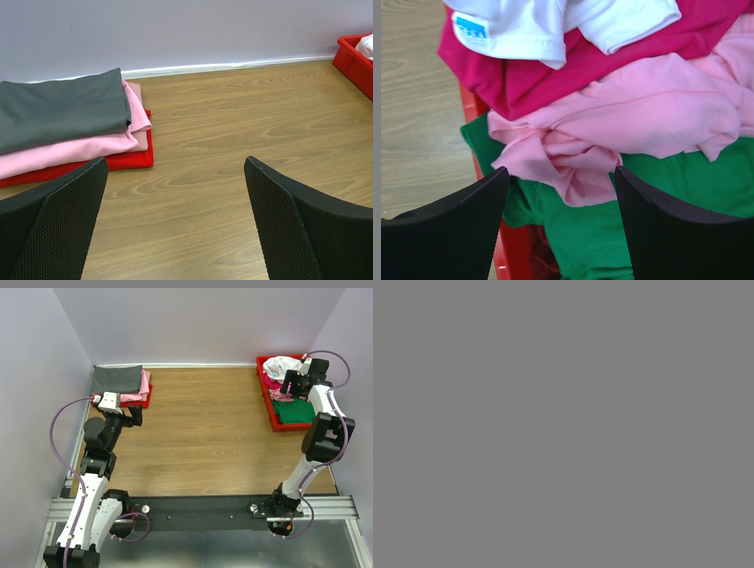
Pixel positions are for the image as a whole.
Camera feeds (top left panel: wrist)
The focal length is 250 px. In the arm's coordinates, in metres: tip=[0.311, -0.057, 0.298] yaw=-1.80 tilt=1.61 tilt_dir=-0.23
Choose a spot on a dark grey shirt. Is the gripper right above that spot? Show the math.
Dark grey shirt: at (57, 106)
Spot straight below the gripper: (168, 273)
Offset right in the image ≈ -0.211 m
Offset up in the image ≈ 0.241 m
Image right, in the arm's axes = (cos(yaw), sin(yaw)) = (cos(-1.80), sin(-1.80)) = (-0.227, -0.974)
Image up, in the arm's axes = (-sin(yaw), cos(yaw)) = (0.974, -0.227)
Move = offset right × image right + offset up × image up = -0.211 × (-0.227, -0.974) + 0.241 × (0.974, -0.227) = (0.283, 0.151) m
Goal = tip + move = (0.311, -0.057) + (0.283, 0.151) = (0.594, 0.094) m
Distance to move = √(0.283² + 0.151²) = 0.321 m
Lined up (within 0.02 m)? 0.321 ≥ 0.02, so no
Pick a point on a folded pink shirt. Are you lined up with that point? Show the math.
Folded pink shirt: at (63, 154)
Spot straight below the gripper: (168, 273)
Offset right in the image ≈ -0.178 m
Offset up in the image ≈ 0.154 m
Image right, in the arm's axes = (cos(yaw), sin(yaw)) = (cos(-1.80), sin(-1.80)) = (-0.227, -0.974)
Image up, in the arm's axes = (-sin(yaw), cos(yaw)) = (0.974, -0.227)
Move = offset right × image right + offset up × image up = -0.178 × (-0.227, -0.974) + 0.154 × (0.974, -0.227) = (0.190, 0.138) m
Goal = tip + move = (0.311, -0.057) + (0.190, 0.138) = (0.501, 0.081) m
Distance to move = √(0.190² + 0.138²) = 0.235 m
Lined up (within 0.02 m)? 0.235 ≥ 0.02, so no
